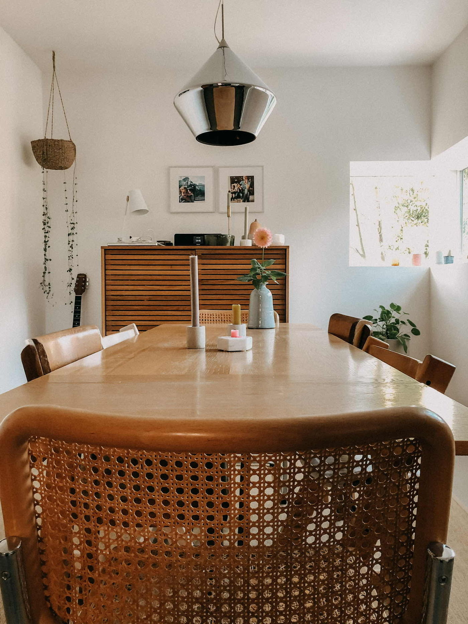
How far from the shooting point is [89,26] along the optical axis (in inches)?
157

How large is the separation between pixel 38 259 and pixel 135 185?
124cm

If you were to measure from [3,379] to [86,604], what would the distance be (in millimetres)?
3931

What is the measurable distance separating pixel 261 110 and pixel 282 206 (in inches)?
118

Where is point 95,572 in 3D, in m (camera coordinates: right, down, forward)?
(-0.14, 0.26, 0.47)

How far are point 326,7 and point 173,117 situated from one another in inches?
70.7

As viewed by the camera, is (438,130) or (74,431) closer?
(74,431)

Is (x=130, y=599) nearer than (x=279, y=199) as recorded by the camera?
Yes

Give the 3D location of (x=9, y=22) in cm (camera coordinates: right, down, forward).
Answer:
(-189, -243, 392)

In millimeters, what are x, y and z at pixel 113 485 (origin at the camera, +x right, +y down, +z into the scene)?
(-115, 165, 445)

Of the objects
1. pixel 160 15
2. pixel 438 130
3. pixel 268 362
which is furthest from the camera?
pixel 438 130

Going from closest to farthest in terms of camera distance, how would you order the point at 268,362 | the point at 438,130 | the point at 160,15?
the point at 268,362 < the point at 160,15 < the point at 438,130

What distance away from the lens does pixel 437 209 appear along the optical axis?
493 centimetres

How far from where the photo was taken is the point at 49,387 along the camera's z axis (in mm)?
1014

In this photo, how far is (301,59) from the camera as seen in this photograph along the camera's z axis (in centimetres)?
462

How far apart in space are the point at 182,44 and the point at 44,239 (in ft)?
7.60

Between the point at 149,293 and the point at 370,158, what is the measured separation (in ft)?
8.65

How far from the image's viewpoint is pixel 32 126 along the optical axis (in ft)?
15.0

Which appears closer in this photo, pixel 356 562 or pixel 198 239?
pixel 356 562

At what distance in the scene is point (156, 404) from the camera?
828 millimetres

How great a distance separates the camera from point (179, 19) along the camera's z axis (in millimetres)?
3844

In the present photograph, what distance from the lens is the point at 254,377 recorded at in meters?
1.11

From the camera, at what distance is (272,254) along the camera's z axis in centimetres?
430
